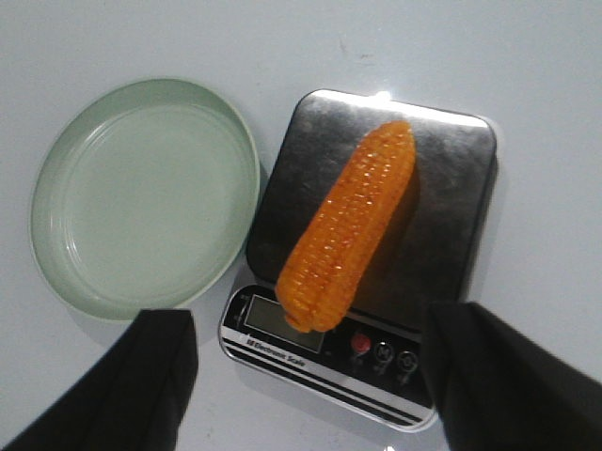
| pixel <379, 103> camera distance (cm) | 31.2 |
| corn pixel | <350, 226> |
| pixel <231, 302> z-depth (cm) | 31.6 |
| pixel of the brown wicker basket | not in this picture |
